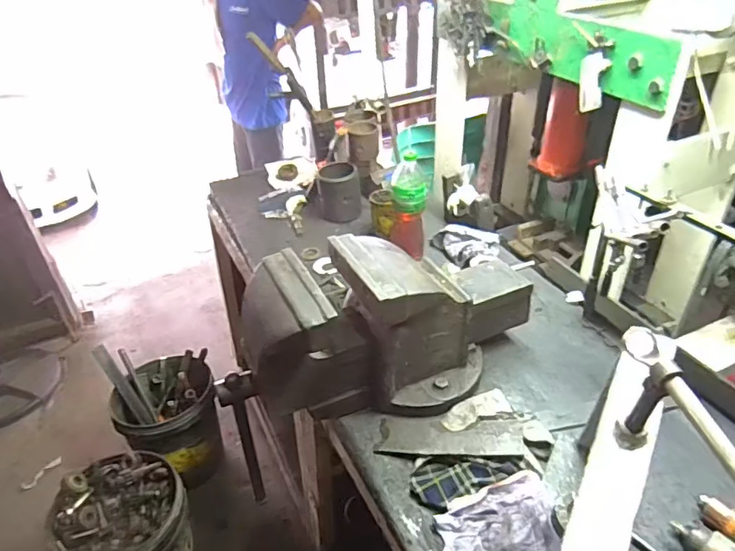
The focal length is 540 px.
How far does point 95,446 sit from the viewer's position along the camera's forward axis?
6.617ft

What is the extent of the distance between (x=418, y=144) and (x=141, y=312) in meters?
1.606

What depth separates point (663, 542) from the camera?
2.424 ft

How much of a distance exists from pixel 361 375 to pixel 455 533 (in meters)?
0.272

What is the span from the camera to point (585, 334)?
1.087m

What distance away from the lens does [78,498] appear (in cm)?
132.0

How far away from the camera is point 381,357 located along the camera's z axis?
86.8cm

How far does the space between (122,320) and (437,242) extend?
67.12 inches

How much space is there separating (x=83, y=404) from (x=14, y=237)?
2.266ft

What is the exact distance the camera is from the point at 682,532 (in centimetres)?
70.4

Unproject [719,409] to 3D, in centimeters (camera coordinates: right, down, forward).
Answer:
(59.5, 22.7, 90.5)

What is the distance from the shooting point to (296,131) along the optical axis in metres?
2.415

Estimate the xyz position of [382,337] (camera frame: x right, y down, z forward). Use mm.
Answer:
(24, 98, 855)

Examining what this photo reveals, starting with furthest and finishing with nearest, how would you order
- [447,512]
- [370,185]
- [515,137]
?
[515,137], [370,185], [447,512]

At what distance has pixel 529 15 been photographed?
117.7 centimetres

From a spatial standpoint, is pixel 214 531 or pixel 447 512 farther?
pixel 214 531

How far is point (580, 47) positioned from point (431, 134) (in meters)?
0.742

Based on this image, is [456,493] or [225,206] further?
[225,206]

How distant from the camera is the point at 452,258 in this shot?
128.0 centimetres

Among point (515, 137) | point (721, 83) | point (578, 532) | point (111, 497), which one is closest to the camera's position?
point (578, 532)

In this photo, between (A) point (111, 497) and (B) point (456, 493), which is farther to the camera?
(A) point (111, 497)

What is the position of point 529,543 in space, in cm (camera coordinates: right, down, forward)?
(21.2, 35.2, 70.5)

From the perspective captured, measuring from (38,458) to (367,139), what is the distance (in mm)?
1569
